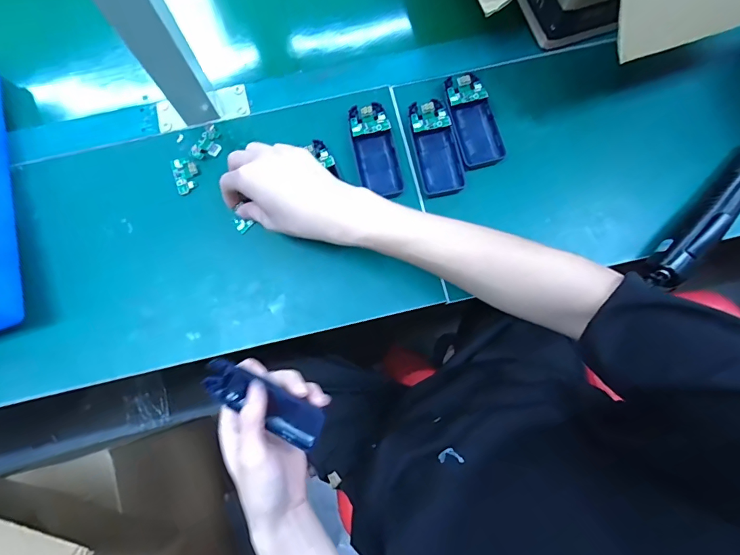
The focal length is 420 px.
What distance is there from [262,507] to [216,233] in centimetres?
26.9

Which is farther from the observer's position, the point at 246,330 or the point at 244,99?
the point at 244,99

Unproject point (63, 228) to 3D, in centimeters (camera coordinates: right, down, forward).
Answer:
(-32.2, -5.2, 44.2)

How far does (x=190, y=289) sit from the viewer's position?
17.30 inches

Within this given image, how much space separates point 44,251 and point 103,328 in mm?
102

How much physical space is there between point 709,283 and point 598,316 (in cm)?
132.9

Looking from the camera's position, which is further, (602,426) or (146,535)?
(146,535)

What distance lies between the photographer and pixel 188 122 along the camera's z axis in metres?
0.459

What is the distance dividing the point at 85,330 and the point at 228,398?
0.632 feet

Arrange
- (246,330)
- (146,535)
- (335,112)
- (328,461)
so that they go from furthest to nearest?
1. (146,535)
2. (328,461)
3. (335,112)
4. (246,330)

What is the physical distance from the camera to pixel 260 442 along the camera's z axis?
0.326 m

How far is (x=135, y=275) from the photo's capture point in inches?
17.39

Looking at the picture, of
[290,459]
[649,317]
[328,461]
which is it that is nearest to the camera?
[649,317]

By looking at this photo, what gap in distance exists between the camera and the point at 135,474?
2.340 ft

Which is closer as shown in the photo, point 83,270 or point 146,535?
point 83,270

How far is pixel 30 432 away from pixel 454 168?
1217 millimetres

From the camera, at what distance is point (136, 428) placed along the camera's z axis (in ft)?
3.740

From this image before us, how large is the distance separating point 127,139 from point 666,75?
613mm

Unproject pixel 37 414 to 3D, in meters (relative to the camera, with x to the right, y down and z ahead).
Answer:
(-0.827, 0.341, 1.045)

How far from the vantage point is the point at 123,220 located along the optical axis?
446mm

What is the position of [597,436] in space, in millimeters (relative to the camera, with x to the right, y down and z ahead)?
(199, 139, 368)

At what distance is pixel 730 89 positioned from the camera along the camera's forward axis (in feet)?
1.557

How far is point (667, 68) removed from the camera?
0.474 m
